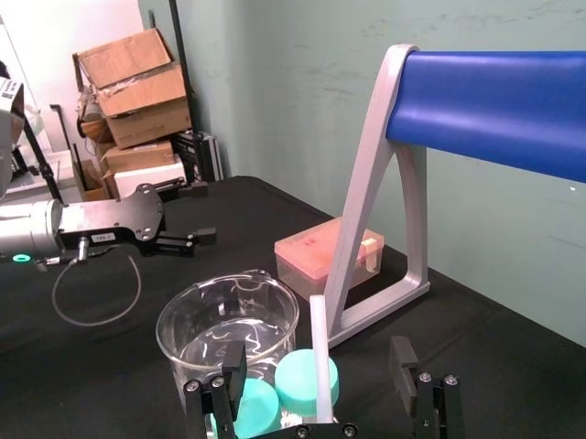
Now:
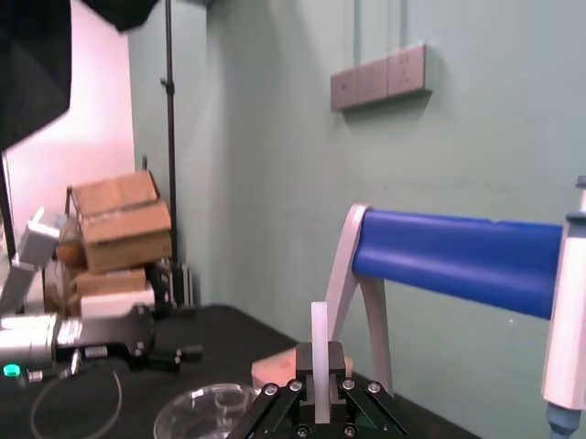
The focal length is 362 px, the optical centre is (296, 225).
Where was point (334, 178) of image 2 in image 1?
[368, 20]
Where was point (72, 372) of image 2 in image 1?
[80, 259]
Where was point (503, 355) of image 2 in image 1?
[553, 225]
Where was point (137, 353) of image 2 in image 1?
[145, 238]
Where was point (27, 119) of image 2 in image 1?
out of view
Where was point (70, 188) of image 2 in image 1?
[76, 57]
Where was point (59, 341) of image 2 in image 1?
[62, 228]
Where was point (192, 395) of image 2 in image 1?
[201, 287]
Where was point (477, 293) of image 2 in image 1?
[562, 164]
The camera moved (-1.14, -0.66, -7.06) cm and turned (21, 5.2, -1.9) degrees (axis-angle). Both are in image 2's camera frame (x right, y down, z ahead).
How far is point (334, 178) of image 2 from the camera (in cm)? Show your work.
Same point in image 1: (368, 20)
Lens distortion: small
Corrected for the turn = (368, 20) rotated by (-21, -5.2, 1.9) degrees = (331, 174)
Disparity in y = 174 - 178 = -4 px, too small to triangulate
Depth by eye ≈ 96.0 cm
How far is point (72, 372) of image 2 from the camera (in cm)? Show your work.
Same point in image 1: (80, 259)
Lens distortion: small
Corrected for the turn = (80, 259) rotated by (-21, -5.2, 1.9) degrees = (1, 402)
Disparity in x = 1 - 72 = -71 px
Pixels from centre = 1 - 296 = -295 px
Depth = (focal length × move right - pixels from centre × move ahead) / disparity = (362 × (-1.14) - (-295) × (-7.06)) / (-71) = (-412.68 - 2082.7) / (-71) = -2495.38 / (-71) = 35.1 cm
